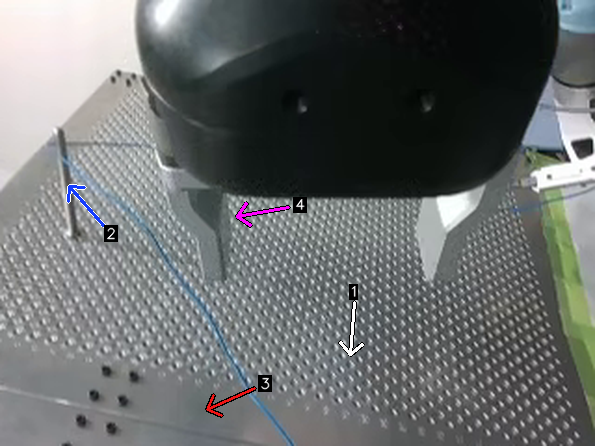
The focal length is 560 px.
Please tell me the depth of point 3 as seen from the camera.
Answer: about 0.572 metres
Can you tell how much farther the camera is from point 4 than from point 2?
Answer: about 0.126 metres
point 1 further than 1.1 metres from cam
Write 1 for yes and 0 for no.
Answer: 0
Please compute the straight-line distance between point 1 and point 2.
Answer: about 0.399 metres
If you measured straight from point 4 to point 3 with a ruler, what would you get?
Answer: about 0.322 metres
